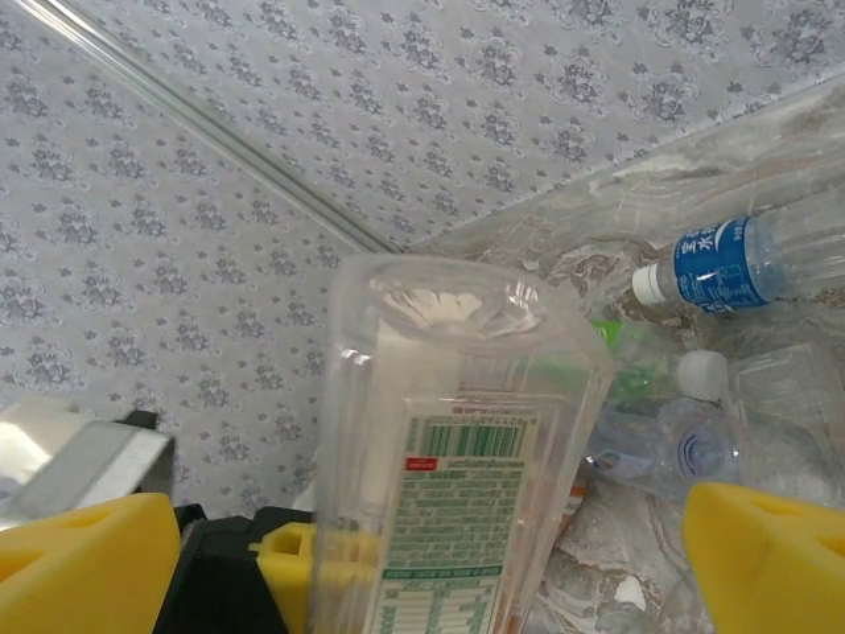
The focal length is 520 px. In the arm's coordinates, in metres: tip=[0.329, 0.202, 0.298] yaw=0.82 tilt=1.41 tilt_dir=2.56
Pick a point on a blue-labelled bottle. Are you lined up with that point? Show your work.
Blue-labelled bottle: pixel (720, 263)
Where the gripper would land, going straight down: below the picture
Error right in the picture: about 0.062 m
Error up in the picture: about 0.233 m
Picture right, in the arm's axes = (cos(yaw), sin(yaw)) = (cos(0.82), sin(0.82)) = (0.682, 0.731)
Picture up, in the arm's axes = (-sin(yaw), cos(yaw)) = (-0.731, 0.682)
Move = error right * picture right + error up * picture up = 0.062 * (0.682, 0.731) + 0.233 * (-0.731, 0.682) = (-0.128, 0.204) m
New position = tip + move = (0.329, 0.202) + (-0.128, 0.204) = (0.201, 0.406) m
Distance to move = sqrt((-0.128)^2 + 0.204^2) = 0.241 m
Lined up (within 0.02 m)? 0.241 >= 0.02, so no
